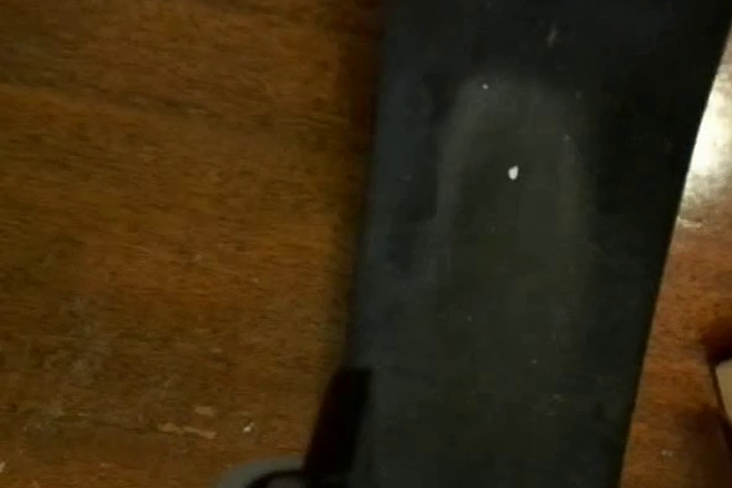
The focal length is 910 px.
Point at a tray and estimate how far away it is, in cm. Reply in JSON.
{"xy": [513, 267], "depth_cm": 30.1}
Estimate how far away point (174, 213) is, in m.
0.30
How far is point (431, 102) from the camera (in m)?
0.28
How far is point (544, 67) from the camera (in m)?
0.28
